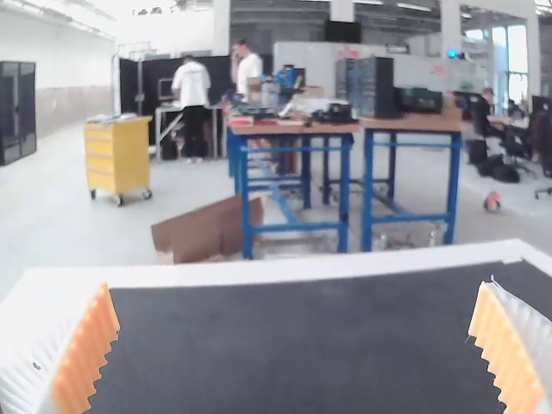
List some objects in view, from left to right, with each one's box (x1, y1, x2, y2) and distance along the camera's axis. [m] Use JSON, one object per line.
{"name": "black server cabinet", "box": [0, 61, 36, 166], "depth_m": 6.620}
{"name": "yellow tool cabinet", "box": [85, 116, 152, 206], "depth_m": 4.453}
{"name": "brown cardboard sheet", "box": [151, 194, 264, 264], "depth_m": 3.117}
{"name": "computer monitor", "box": [158, 78, 174, 101], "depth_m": 7.646}
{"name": "black bag", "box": [160, 136, 179, 160], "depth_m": 7.018}
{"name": "blue workbench", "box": [323, 114, 462, 251], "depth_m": 3.246}
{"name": "black server cabinet", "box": [357, 57, 398, 118], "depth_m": 3.106}
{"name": "black bag", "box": [467, 140, 487, 166], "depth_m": 7.120}
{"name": "black bag", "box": [477, 154, 505, 177], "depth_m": 6.719}
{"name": "black bag", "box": [492, 165, 520, 184], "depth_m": 6.343}
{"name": "black office chair", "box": [501, 122, 536, 179], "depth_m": 6.735}

